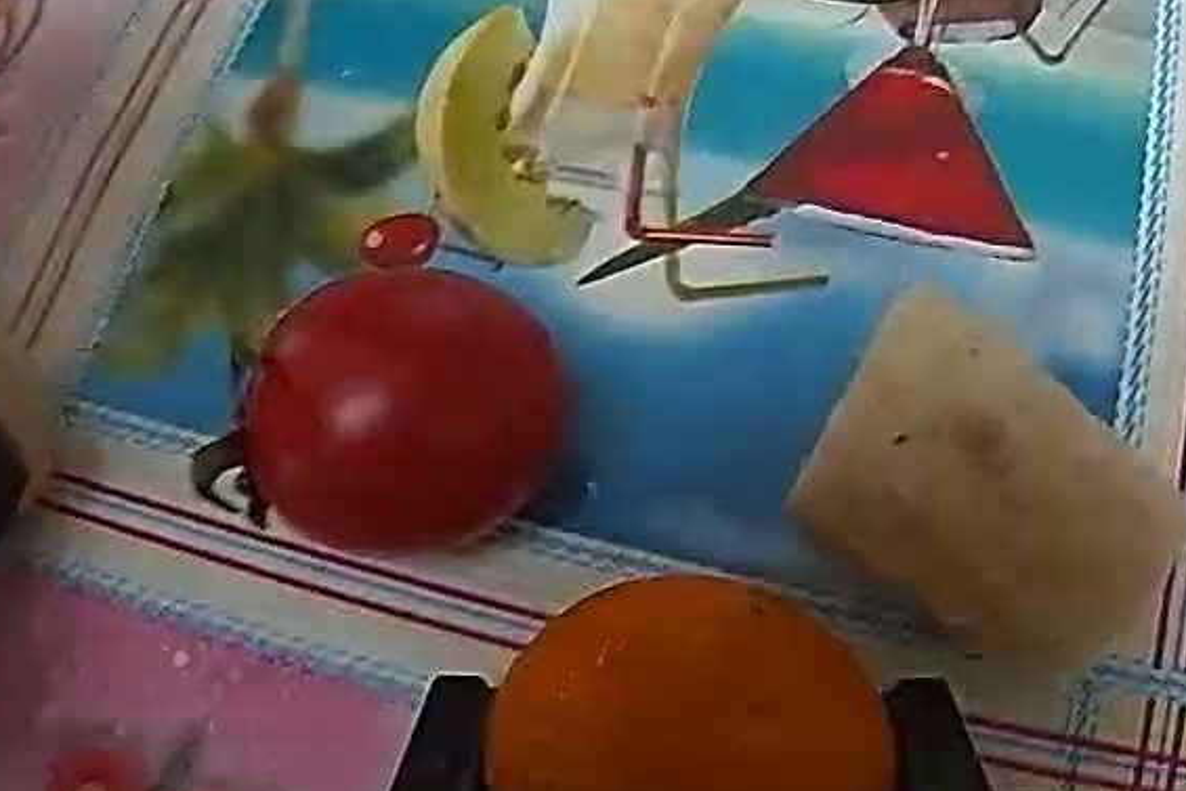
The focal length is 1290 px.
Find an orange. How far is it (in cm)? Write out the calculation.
Position in the image: (687, 752)
Opposite edges: (485, 773), (895, 773)
Size in the image = 895 - 485 = 410 px
True size ≈ 3.4 cm
Depth = focal length * true size / size in the image = 1290 * 3.4 / 410 = 10.7 cm
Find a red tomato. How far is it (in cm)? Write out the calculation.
Position in the image: (408, 401)
Opposite edges: (242, 410), (565, 410)
Size in the image = 565 - 242 = 323 px
True size ≈ 3.2 cm
Depth = focal length * true size / size in the image = 1290 * 3.2 / 323 = 12.8 cm
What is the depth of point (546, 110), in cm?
16.3
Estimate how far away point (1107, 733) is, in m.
0.13
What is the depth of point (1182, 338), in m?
0.15
